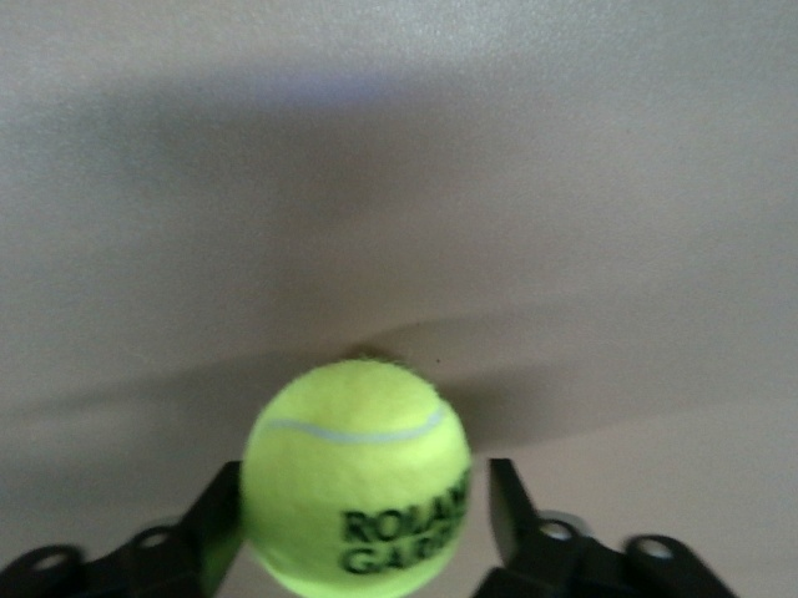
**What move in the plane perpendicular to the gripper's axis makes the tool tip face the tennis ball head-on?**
Left by 0.1 centimeters and up by 2.6 centimeters.

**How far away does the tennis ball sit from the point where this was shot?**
11.6 centimeters.

